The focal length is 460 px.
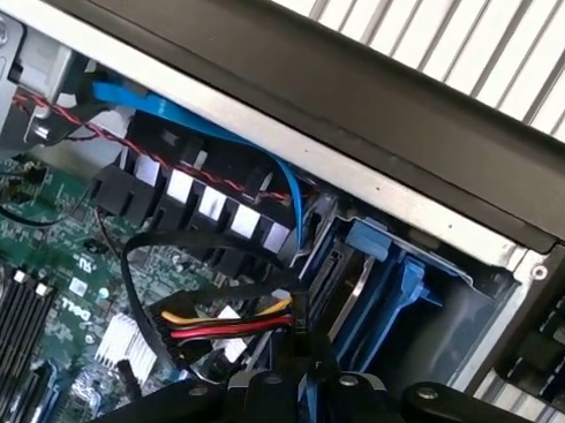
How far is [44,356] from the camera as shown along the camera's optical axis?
1.193 ft

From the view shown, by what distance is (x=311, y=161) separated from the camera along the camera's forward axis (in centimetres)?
16.4

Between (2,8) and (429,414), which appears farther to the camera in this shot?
(2,8)

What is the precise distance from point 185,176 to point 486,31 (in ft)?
0.76

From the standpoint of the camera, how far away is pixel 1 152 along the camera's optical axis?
26.6 cm

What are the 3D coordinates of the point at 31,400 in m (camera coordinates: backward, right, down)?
(-0.366, -0.210, 0.159)

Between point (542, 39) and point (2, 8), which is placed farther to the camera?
point (542, 39)

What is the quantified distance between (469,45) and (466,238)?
213 mm

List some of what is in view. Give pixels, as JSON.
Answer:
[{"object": "blue data cable", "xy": [191, 118]}]

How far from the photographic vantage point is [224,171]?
23.8 cm

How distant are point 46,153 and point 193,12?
0.808ft

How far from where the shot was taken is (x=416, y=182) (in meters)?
0.16

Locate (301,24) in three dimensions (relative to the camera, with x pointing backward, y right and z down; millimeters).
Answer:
(-163, 7, -67)

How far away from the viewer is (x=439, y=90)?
0.525 ft

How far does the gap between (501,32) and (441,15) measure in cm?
4.2

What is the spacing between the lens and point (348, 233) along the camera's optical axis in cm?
18.4

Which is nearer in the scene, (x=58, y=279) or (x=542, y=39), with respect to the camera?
(x=542, y=39)

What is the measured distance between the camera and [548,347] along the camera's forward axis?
12.02 inches
